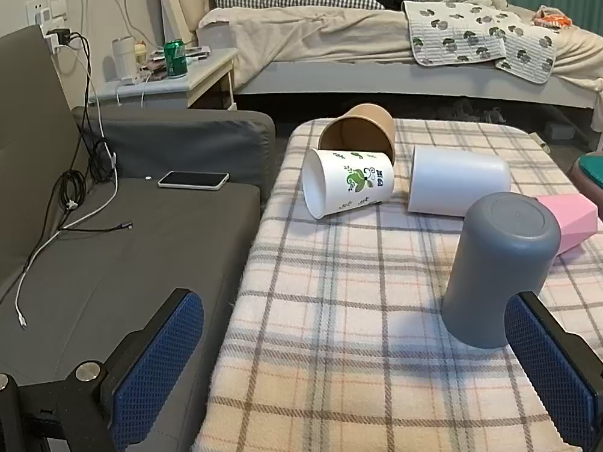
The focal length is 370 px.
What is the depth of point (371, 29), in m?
1.41
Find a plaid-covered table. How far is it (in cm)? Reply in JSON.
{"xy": [367, 415], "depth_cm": 20.7}
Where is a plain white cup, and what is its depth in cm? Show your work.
Location: (457, 180)
Edges: (456, 217), (464, 149)
Apparent size = √((464 - 456)² + (217 - 149)²) = 68 px
Real size ≈ 7.0 cm
Distance = focal length · real size / apparent size = 370 · 7.0 / 68 = 38.1 cm
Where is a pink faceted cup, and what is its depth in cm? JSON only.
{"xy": [571, 222], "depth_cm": 29.8}
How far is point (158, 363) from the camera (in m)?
0.07
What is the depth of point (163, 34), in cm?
138.7
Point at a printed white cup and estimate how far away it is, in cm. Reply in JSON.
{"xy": [348, 182], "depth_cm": 35.9}
